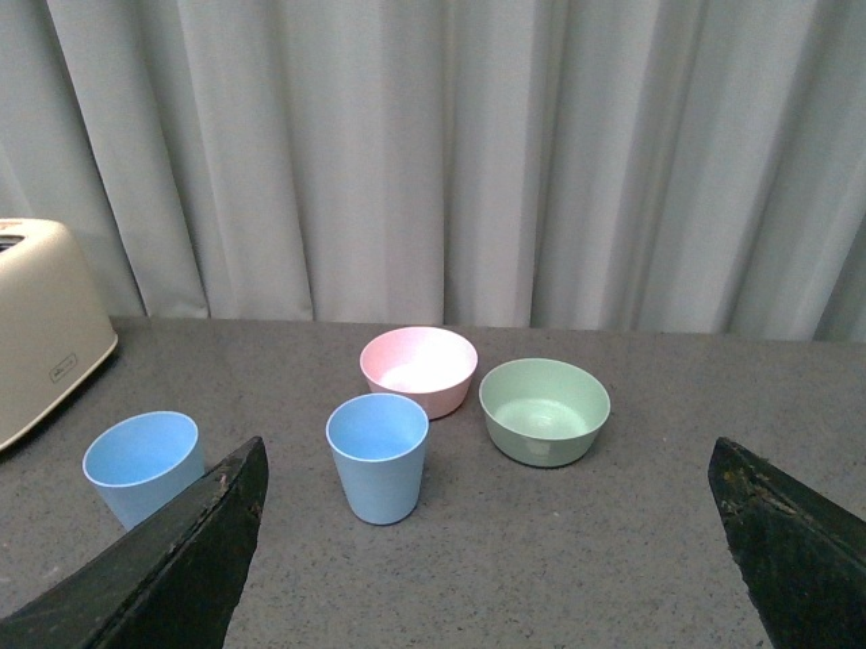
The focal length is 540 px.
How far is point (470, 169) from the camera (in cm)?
62.4
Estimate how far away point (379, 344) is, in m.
0.586
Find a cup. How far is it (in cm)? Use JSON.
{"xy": [376, 431], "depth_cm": 45.0}
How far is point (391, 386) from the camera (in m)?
0.582
